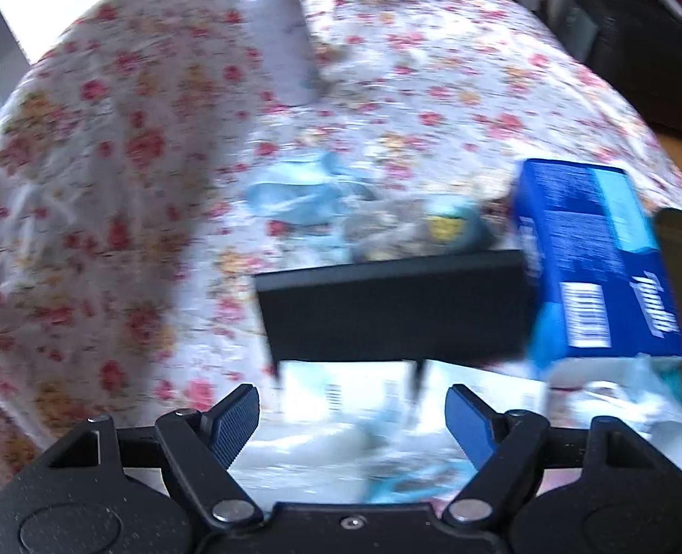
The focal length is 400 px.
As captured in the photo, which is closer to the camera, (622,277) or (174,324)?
(622,277)

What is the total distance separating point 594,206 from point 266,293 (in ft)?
0.717

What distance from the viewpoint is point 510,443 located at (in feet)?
0.255

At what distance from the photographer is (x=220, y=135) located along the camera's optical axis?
408mm

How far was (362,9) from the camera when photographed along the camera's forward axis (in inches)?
20.42

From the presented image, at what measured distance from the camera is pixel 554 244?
216mm

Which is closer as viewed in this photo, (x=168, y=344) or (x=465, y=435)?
(x=465, y=435)

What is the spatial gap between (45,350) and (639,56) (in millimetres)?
1214

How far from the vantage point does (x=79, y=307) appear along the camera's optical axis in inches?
9.57

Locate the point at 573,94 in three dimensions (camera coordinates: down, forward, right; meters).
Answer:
(-0.225, 0.391, 0.277)

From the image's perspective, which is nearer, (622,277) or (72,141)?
(622,277)

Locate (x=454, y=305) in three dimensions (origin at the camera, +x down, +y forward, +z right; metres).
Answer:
(0.016, 0.224, 0.065)

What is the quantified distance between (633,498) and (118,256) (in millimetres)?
334

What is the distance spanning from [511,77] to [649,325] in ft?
1.182

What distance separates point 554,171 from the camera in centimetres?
24.8

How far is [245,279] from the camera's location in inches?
12.36

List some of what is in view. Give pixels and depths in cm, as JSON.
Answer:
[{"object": "tablecloth", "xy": [108, 163], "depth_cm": 27.6}]

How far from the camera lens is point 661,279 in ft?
0.632
